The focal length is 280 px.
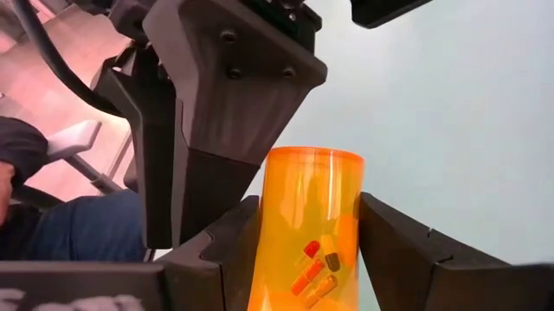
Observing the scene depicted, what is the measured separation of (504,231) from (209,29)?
0.20 meters

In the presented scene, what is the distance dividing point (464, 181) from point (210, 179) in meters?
0.18

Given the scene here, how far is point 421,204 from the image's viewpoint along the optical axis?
0.20 meters

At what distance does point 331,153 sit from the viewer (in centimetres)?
9.5

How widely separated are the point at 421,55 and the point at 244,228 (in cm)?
27.2

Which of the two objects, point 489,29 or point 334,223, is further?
point 489,29

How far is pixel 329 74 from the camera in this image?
314 millimetres

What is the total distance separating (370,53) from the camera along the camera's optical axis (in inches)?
12.02

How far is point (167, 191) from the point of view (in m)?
0.11

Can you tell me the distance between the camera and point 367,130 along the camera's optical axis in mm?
250

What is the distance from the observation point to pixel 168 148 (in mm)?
109

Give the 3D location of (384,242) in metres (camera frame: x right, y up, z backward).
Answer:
(0.030, -0.024, -0.078)

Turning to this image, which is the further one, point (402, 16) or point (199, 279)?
point (402, 16)

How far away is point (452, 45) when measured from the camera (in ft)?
0.86

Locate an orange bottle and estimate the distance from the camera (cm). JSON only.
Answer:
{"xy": [309, 207], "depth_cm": 9.2}

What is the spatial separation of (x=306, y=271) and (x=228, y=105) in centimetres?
5.9

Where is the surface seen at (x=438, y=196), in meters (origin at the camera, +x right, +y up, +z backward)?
(0.111, -0.028, -0.193)

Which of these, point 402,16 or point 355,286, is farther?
point 402,16
